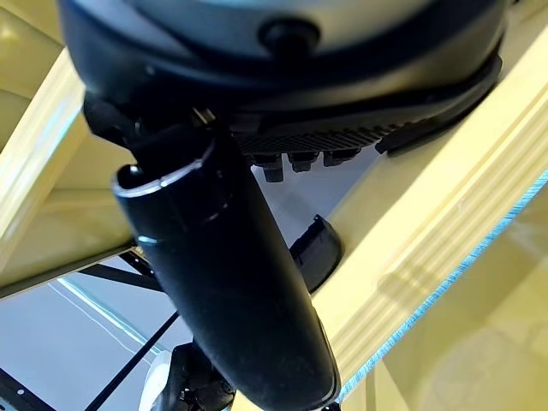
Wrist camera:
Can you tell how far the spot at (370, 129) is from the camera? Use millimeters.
67

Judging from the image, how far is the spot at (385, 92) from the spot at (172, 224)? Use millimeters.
53

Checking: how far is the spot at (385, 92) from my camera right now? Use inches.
2.2

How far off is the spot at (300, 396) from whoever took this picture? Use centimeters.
7.2

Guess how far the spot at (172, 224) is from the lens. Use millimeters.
50

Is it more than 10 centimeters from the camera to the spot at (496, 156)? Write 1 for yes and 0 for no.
1

